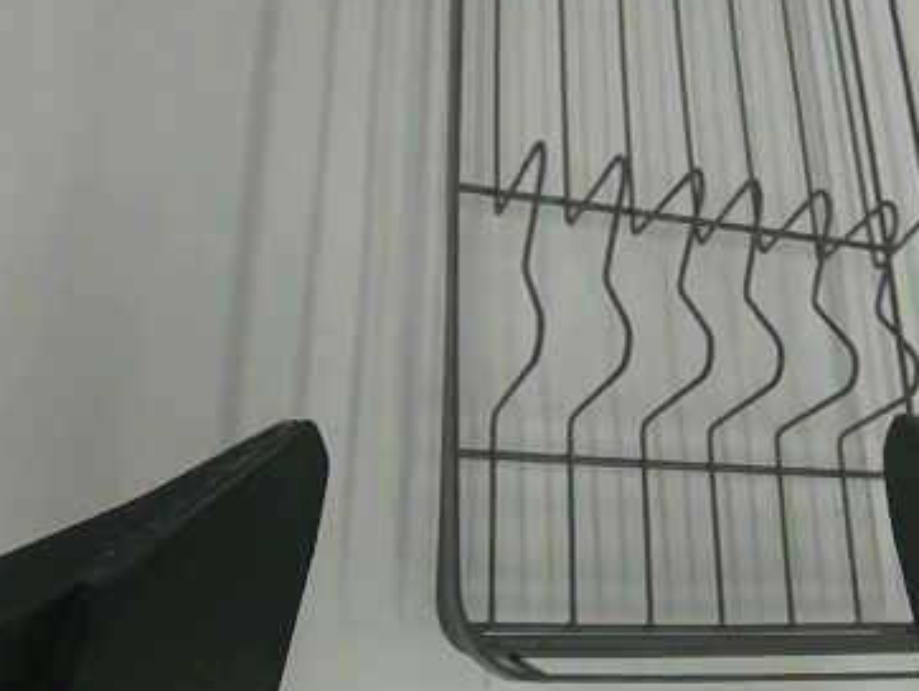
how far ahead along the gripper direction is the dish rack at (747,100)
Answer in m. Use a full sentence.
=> The axial distance from the jaws to the dish rack at (747,100) is 0.321 m.
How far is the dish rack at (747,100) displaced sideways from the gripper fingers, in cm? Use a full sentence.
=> In the left-right direction, the dish rack at (747,100) is displaced from the claw by 7.2 cm right.
